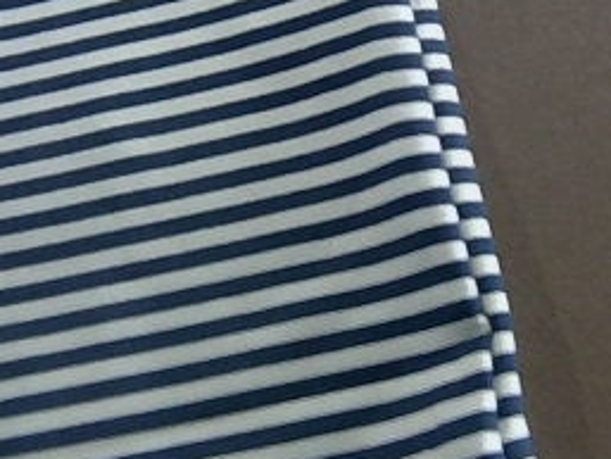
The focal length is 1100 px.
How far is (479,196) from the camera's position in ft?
0.604

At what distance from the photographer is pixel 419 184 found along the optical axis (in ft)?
0.602

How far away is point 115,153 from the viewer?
0.203m

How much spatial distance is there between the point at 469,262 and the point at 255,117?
1.90 inches

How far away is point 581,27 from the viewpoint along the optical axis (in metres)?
0.190

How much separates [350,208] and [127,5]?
0.061 metres

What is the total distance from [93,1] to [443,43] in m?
0.068

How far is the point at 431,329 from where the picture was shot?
181mm

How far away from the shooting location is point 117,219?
200 millimetres

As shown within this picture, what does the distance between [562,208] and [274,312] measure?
5.1 centimetres

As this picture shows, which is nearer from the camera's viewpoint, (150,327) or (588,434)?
(588,434)

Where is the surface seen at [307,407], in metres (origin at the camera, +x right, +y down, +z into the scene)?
(0.001, 0.029, 0.183)

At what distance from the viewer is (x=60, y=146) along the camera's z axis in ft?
0.677

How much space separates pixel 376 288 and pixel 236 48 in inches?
2.07

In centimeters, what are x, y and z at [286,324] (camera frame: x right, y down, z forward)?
(-0.3, 1.6, 18.8)

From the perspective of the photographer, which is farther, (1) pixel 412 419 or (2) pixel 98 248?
(2) pixel 98 248

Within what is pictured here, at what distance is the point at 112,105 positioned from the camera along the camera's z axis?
206 millimetres

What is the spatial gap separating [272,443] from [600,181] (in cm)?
6.9

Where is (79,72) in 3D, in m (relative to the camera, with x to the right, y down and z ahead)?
(-0.042, -0.029, 0.209)

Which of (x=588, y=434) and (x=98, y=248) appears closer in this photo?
(x=588, y=434)

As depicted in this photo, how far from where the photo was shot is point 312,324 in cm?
18.6
